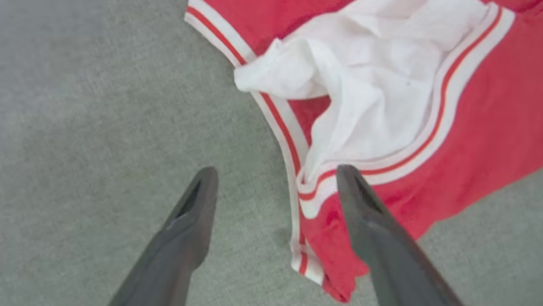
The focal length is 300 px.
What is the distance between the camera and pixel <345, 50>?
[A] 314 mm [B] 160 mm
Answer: B
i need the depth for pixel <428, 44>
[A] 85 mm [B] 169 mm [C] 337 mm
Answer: B
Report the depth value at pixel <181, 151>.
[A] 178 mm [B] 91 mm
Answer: A
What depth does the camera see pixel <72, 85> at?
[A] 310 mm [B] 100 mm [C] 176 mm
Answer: C
